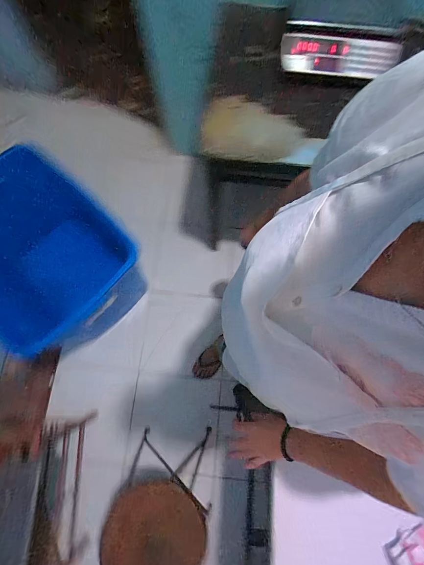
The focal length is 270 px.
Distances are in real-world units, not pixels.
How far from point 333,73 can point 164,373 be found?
4.535 ft

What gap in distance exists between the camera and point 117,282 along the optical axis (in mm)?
1370

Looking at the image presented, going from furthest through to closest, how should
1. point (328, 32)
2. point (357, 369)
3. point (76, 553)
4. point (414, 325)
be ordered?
point (76, 553) > point (328, 32) > point (357, 369) > point (414, 325)

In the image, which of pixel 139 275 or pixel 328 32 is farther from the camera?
pixel 139 275

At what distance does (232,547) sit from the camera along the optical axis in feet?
3.321

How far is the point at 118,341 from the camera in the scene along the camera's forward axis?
138.9cm

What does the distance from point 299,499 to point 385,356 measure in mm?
1233

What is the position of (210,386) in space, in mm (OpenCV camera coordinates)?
(-6, 540, 1421)

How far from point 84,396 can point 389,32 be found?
1.711 meters

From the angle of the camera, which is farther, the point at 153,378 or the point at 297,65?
the point at 153,378

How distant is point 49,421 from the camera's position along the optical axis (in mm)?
1207

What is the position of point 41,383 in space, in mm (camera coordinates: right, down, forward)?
(-758, 450, 1220)

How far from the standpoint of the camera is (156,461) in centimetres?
120.5

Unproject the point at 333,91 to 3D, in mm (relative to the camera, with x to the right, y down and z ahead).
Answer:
(349, -550, 790)

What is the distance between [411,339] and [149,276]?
1.361 metres

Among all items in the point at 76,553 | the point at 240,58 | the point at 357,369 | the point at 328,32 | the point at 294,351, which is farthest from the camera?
the point at 76,553

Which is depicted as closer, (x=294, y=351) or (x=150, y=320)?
(x=294, y=351)

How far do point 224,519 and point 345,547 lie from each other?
438 mm

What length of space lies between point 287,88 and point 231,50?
0.194 m

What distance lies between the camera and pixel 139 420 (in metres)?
1.278

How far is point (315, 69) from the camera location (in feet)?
2.589

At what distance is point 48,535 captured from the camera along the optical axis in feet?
3.530

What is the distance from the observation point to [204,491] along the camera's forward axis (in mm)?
1164
